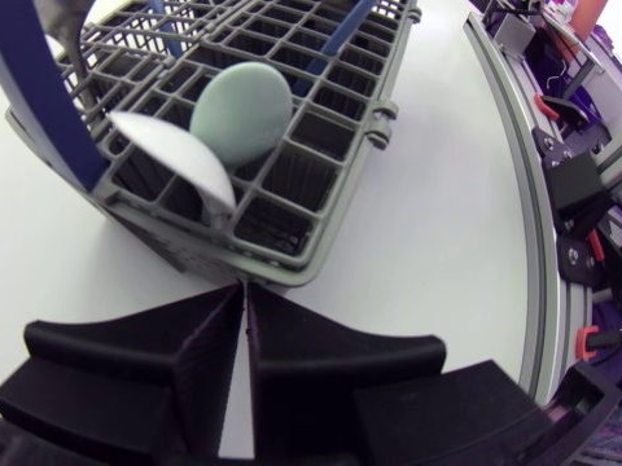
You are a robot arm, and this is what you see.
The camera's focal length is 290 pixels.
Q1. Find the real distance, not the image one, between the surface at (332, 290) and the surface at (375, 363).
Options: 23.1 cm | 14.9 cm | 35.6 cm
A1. 14.9 cm

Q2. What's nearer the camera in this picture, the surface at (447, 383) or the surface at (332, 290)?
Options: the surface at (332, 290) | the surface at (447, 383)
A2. the surface at (447, 383)

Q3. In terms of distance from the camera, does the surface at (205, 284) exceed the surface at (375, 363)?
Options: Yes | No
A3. Yes

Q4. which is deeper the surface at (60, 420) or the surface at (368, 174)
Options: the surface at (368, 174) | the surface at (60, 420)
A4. the surface at (368, 174)

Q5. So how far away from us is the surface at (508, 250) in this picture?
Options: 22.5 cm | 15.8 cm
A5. 22.5 cm

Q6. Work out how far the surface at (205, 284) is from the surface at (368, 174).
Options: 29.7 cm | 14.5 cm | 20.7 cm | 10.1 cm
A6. 14.5 cm

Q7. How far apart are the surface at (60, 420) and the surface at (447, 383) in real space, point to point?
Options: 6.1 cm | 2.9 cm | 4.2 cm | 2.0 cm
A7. 6.1 cm

